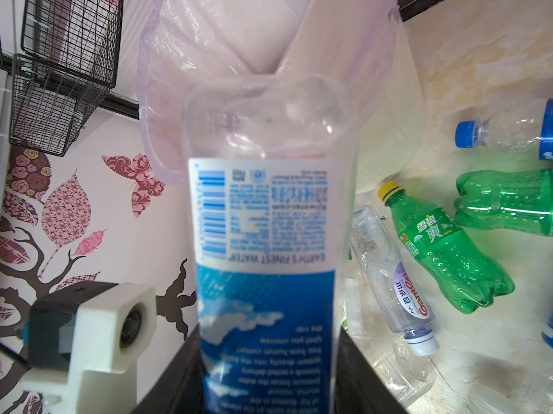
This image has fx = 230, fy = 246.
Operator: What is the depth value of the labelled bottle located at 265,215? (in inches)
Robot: Approximately 2.5 inches.
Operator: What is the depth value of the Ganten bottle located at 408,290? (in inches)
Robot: Approximately 11.7 inches.
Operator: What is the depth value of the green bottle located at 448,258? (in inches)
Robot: Approximately 10.4 inches.
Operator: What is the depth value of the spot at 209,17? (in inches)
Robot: Approximately 11.5 inches.
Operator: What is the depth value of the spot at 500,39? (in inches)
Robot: Approximately 11.5 inches.
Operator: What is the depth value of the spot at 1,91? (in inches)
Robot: Approximately 17.4 inches.
